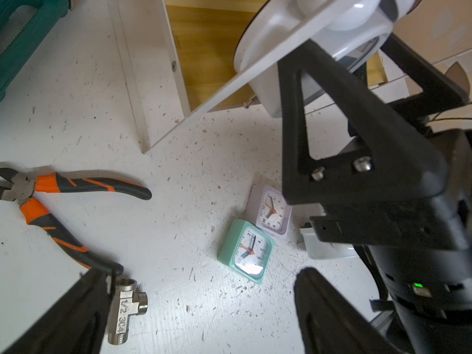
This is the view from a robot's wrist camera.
1. Side offset from my fingertips to the mint-green square clock? (Unit: mm)
Maybe 57 millimetres right.
2. What distance lies between the metal tee fitting and the tips of the gripper? (Unit: mm)
Estimated at 204 millimetres.
3. What's the forward offset of the mint-green square clock from the fingertips along the tool axis? (Unit: mm)
The mint-green square clock: 162 millimetres.
